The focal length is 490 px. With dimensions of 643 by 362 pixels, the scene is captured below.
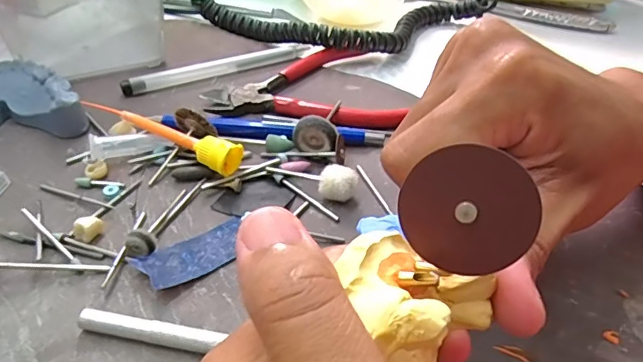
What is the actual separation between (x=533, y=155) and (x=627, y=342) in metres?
0.096

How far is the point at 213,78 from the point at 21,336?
7.37 inches

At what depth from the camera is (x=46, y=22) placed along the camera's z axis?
1.112 ft

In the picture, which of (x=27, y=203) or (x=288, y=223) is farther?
(x=27, y=203)

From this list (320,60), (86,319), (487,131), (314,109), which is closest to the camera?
(487,131)

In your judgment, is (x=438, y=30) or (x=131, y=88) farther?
(x=438, y=30)

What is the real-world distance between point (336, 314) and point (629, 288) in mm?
179

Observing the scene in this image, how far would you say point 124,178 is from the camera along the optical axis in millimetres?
242

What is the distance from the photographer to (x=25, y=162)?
0.806 feet

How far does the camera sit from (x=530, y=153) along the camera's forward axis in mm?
158

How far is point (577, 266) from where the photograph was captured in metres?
0.219

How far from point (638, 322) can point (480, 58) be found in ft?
0.431

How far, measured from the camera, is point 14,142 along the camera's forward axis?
0.842 ft

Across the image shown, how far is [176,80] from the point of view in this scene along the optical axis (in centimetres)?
30.4

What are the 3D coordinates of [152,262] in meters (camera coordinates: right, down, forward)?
(-0.069, 0.033, 0.198)

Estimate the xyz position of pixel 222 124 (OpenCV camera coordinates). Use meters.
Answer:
(-0.054, -0.031, 0.270)

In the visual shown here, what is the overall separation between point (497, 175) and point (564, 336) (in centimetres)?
11.5

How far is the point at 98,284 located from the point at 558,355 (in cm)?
18.3

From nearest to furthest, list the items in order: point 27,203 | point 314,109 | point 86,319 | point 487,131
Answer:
point 487,131
point 86,319
point 27,203
point 314,109

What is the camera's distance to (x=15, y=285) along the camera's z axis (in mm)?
194

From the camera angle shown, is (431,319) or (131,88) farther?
(131,88)

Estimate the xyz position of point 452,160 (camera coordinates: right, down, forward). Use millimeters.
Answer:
(31, -5, 116)

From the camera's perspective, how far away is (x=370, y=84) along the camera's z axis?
0.317m
